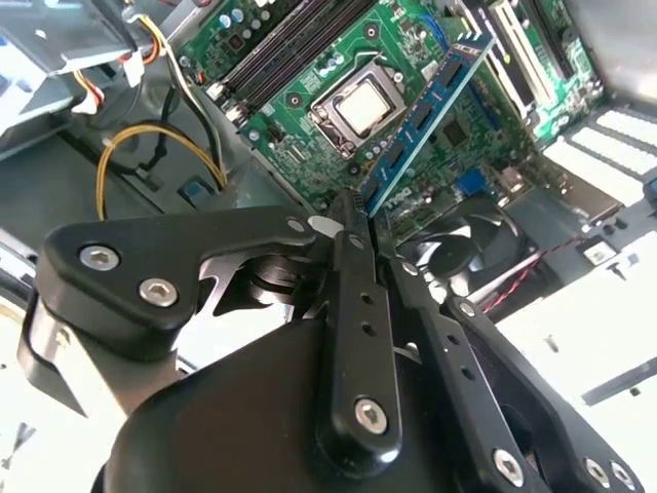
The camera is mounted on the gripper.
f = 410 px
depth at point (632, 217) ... 237 millimetres
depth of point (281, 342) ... 82 millimetres
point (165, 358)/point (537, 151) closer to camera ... point (165, 358)
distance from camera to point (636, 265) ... 215 millimetres
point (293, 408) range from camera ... 69 millimetres
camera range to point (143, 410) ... 59 millimetres
